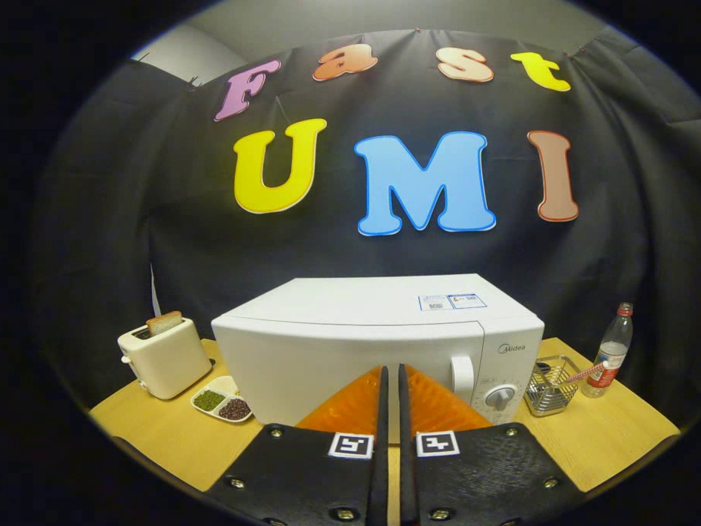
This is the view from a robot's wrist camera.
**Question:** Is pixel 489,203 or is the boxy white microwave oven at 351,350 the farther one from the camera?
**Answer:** pixel 489,203

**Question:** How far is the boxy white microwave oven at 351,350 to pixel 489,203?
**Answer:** 52.8cm

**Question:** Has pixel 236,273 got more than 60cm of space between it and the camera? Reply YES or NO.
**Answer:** YES

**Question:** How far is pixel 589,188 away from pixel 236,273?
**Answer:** 107.0cm

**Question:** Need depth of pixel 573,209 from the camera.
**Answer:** 46.0cm

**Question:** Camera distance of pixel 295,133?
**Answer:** 64.5cm

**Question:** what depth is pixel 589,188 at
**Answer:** 42.9cm

